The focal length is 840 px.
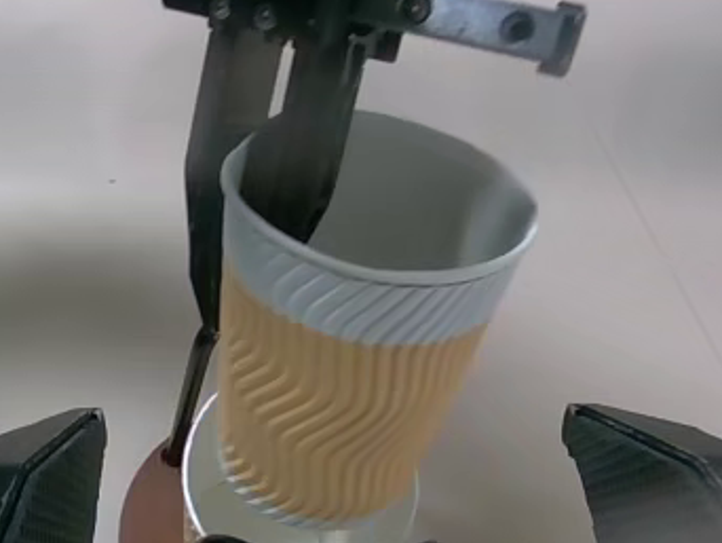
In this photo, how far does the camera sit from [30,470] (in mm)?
74

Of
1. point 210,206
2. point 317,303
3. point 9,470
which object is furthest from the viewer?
point 210,206

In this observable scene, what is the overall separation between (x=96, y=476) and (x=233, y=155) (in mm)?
100

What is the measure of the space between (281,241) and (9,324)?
0.232 meters

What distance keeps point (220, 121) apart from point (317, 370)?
60 mm

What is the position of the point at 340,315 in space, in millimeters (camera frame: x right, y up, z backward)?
(-4, -9, -166)

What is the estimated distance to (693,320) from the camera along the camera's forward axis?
0.462 m

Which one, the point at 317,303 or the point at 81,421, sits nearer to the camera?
the point at 81,421

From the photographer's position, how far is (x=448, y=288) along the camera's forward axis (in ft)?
0.539

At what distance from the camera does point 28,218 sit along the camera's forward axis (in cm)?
37.6

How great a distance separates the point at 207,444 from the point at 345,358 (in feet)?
0.265

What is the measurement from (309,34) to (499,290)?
2.52 inches

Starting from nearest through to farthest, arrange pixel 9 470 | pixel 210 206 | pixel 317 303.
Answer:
pixel 9 470 → pixel 317 303 → pixel 210 206

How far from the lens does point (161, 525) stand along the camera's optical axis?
317 millimetres

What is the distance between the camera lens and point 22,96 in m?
0.412

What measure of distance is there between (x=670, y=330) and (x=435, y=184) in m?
0.293

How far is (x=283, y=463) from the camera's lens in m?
0.202

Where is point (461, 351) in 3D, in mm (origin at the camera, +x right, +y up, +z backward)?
(21, -18, -184)

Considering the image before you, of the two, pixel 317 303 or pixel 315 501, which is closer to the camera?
pixel 317 303

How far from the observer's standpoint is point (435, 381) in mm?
186

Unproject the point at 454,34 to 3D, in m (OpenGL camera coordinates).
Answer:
(0.016, 0.042, -0.157)

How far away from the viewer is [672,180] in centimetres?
51.2

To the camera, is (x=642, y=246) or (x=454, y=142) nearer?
(x=454, y=142)
